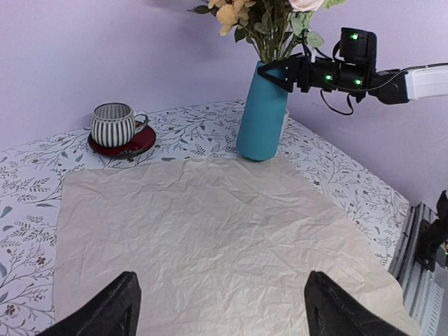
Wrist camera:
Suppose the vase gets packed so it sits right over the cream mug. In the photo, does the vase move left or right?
left

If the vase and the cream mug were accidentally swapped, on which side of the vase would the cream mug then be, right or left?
right

